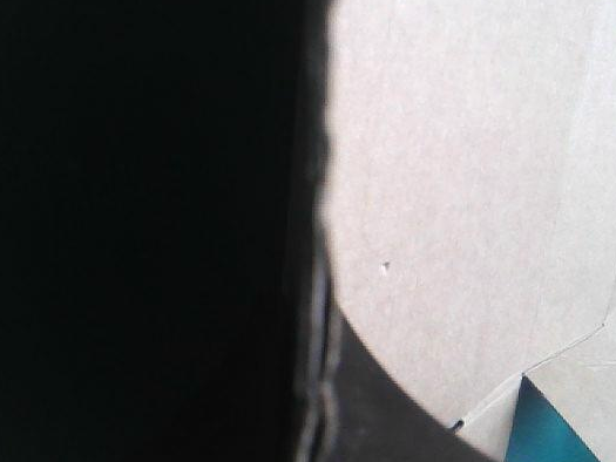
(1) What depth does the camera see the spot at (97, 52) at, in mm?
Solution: 111 mm
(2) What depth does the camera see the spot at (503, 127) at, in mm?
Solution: 274 mm
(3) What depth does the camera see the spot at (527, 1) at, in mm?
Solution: 257 mm
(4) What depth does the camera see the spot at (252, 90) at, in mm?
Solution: 145 mm
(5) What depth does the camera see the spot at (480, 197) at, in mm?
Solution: 274 mm
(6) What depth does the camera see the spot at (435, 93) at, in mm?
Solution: 217 mm
